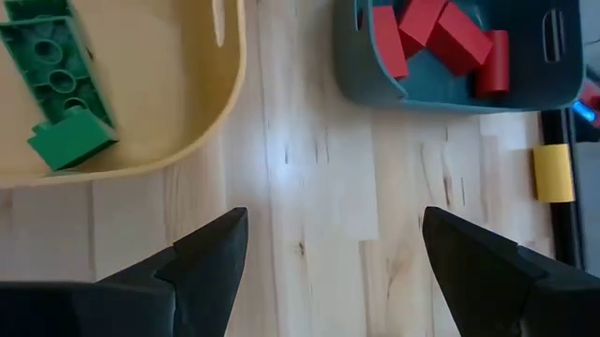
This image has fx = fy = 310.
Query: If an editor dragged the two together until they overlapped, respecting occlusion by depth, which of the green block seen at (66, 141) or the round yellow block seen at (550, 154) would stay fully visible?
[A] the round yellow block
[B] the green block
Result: B
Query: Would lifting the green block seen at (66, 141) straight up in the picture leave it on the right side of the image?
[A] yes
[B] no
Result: B
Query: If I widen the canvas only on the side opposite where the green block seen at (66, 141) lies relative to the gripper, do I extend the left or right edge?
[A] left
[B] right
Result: B
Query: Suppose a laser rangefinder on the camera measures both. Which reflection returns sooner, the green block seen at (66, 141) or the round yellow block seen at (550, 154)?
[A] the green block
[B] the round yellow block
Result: A
